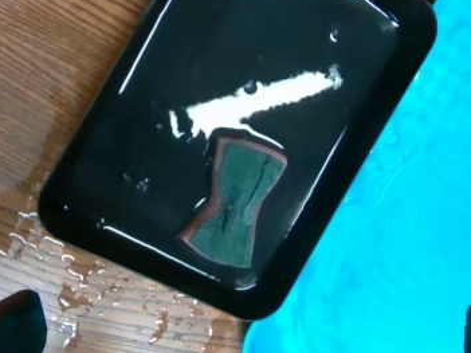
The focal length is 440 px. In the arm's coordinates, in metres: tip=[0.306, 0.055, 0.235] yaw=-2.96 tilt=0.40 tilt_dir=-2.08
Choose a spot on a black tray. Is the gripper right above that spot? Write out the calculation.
Black tray: at (193, 191)
Spot straight below the gripper: (170, 159)
Offset right in the image ≈ 0.017 m
Offset up in the image ≈ -0.023 m
Image right, in the arm's axes = (cos(yaw), sin(yaw)) = (cos(-2.96), sin(-2.96)) = (-0.984, -0.181)
Image up, in the arm's axes = (-sin(yaw), cos(yaw)) = (0.181, -0.984)
Move = offset right * image right + offset up * image up = 0.017 * (-0.984, -0.181) + (-0.023) * (0.181, -0.984) = (-0.021, 0.020) m
Goal = tip + move = (0.306, 0.055) + (-0.021, 0.020) = (0.285, 0.075) m
Length of the move = sqrt((-0.021)^2 + 0.020^2) = 0.029 m
Lined up (within 0.02 m)? 0.029 >= 0.02, so no
